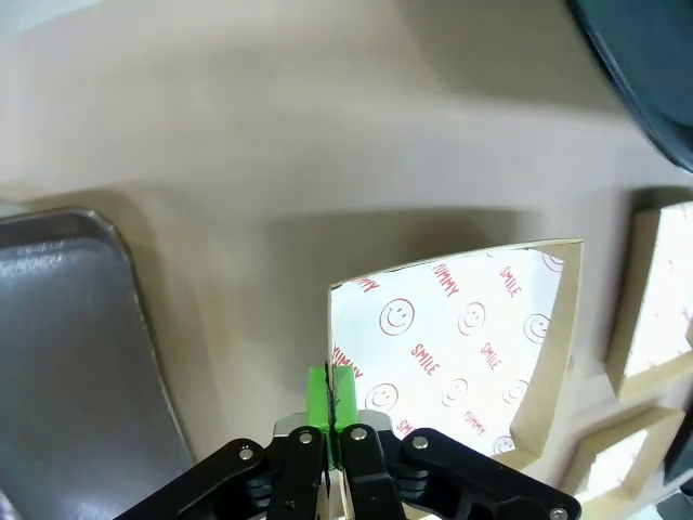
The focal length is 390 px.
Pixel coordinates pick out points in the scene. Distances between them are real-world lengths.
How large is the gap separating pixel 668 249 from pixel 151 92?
365 millimetres

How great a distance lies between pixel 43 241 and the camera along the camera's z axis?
17.0 centimetres

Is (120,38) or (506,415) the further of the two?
(506,415)

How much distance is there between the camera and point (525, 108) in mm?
188

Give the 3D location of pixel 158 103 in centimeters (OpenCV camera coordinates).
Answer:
(-8.8, -8.0, 16.6)

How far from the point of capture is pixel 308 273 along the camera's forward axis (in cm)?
20.3

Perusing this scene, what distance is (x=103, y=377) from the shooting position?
20.3 cm

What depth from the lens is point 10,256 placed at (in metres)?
0.173

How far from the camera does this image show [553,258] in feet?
0.598

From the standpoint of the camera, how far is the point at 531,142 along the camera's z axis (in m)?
0.195

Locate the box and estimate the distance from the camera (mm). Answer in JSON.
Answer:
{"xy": [455, 347], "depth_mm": 183}

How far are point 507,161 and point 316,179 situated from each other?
0.104 meters

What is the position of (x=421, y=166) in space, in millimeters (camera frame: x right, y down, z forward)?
(42, -52, 192)

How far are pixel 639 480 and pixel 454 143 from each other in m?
0.436

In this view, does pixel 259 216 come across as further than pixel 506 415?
No

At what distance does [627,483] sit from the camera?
0.318 metres

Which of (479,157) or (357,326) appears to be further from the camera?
(479,157)

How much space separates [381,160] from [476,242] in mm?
70
